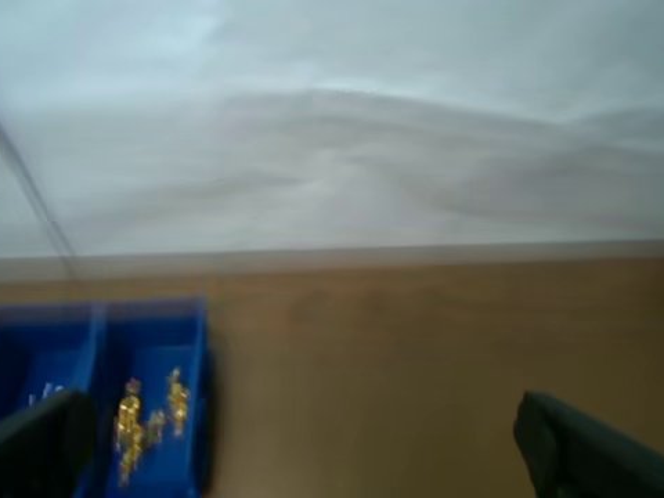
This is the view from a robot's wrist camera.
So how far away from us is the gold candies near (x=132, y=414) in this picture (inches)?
16.2 inches
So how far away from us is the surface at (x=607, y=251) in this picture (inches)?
24.1 inches
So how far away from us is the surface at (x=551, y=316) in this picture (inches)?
21.0 inches
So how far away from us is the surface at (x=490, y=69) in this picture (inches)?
16.1 inches
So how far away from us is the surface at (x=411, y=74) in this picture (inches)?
15.9 inches
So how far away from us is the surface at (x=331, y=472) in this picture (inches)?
15.9 inches
